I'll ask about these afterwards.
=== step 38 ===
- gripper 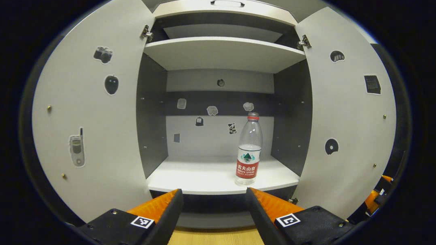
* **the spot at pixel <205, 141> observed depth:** 22.2in
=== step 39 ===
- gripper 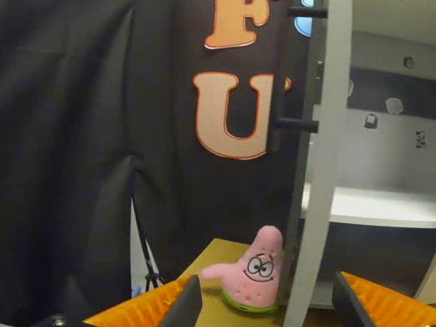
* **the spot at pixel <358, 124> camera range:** 23.4in
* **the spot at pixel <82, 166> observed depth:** 31.1in
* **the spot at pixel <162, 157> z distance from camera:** 38.2in
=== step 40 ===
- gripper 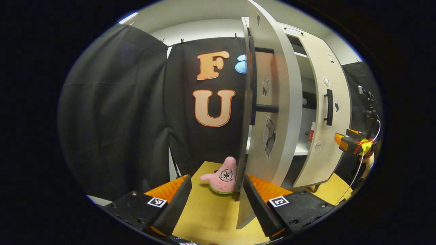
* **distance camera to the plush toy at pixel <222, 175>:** 19.3in
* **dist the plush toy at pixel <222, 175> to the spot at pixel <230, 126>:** 17.2in
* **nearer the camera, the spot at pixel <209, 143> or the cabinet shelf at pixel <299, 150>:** the cabinet shelf at pixel <299, 150>
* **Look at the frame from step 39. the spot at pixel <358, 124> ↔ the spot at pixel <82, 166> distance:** 32.0in
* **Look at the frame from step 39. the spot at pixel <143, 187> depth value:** 38.6in
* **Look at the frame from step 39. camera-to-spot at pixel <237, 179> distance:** 36.5in
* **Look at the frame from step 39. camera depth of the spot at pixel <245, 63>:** 33.1in
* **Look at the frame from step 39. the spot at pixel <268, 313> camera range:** 22.0in
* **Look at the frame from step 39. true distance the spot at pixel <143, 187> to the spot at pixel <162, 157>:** 5.7in
